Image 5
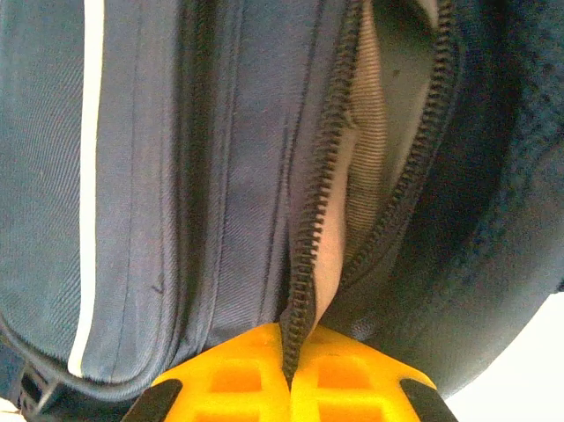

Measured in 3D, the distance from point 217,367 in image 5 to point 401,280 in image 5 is 4.8cm.
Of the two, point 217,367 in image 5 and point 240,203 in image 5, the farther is point 240,203 in image 5.
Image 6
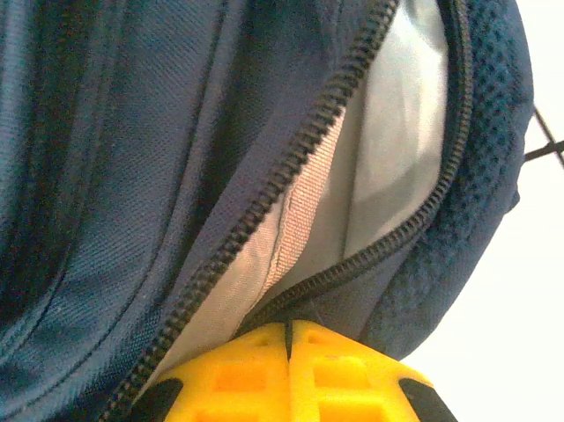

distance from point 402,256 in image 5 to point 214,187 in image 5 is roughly 5.1cm
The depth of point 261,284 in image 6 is 8.4cm.
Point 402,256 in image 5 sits 8.7cm from the camera.
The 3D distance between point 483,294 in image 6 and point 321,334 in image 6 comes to 7.8cm.
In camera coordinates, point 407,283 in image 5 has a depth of 8.6cm.
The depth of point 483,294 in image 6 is 12.5cm.
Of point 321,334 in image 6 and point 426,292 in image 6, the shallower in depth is point 321,334 in image 6.
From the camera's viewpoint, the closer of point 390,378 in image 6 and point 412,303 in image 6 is point 390,378 in image 6.
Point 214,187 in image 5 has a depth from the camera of 9.2cm.
